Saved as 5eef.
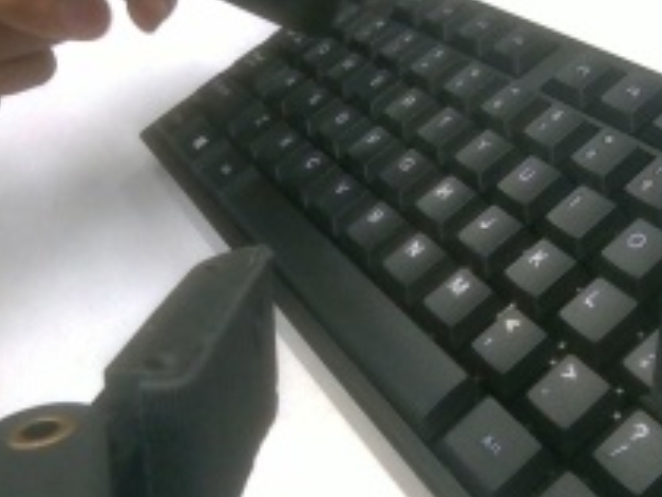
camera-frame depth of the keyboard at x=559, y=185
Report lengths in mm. About 180 millimetres.
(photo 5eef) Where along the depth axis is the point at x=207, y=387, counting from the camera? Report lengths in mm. About 72 millimetres.
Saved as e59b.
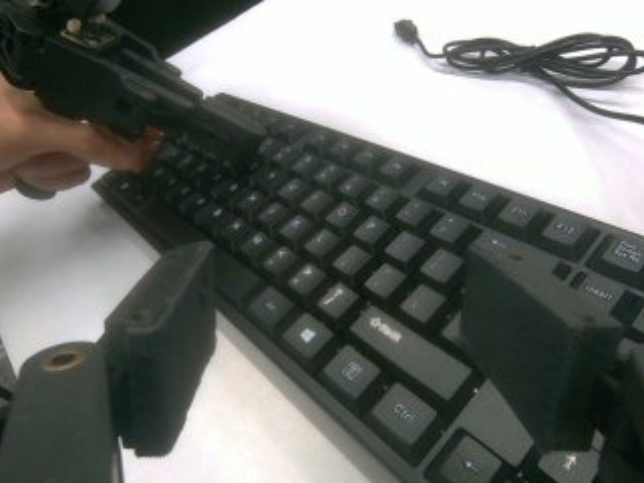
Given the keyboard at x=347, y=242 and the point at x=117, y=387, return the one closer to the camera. The point at x=117, y=387.
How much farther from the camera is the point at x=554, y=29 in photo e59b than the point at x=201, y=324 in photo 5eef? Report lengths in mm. 248 millimetres.
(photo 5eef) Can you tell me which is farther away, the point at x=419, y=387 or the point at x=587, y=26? The point at x=587, y=26.
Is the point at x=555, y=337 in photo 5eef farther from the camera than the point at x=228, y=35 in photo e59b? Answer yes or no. No.
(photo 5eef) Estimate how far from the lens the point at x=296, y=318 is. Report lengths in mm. About 192 millimetres.
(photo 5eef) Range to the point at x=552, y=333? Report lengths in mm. About 155 millimetres.
